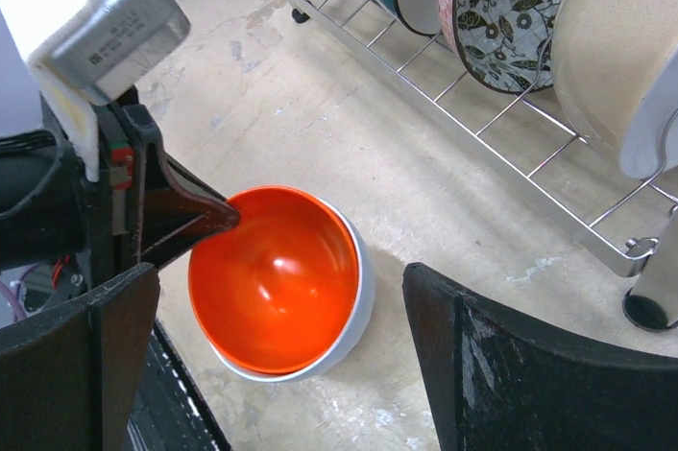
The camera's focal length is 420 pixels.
Prompt: What lateral offset separates the beige bowl at column 610, row 67 from the gripper's fingertips?
Response: 11.3 centimetres to the right to line up with the beige bowl at column 610, row 67.

Prompt: What is the lateral distance, with direction, from the gripper tips to the patterned bowl at column 495, row 38?
Response: Around 12.4 centimetres to the right.

Prompt: Is the leg at column 653, row 297 left or right of the robot hand?
Response: The leg at column 653, row 297? right.

Prompt: What forward distance along the gripper's axis separates the fingertips from the beige bowl at column 610, row 67?
Response: 5.0 centimetres in the pointing direction.

Prompt: Could you estimate how far the leg at column 653, row 297 is from the camera?
Response: The depth is 19.7 centimetres.

